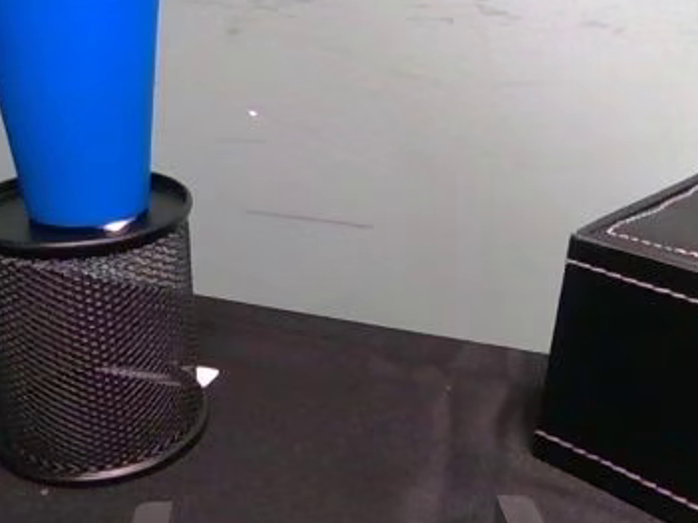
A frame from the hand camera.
What's the depth to point (309,386)? [cm]
around 35.8 centimeters
please estimate depth for point (398,60)
[cm]
around 63.2 centimeters
Distance of point (150,446) from the lens? [cm]
around 29.2 centimeters
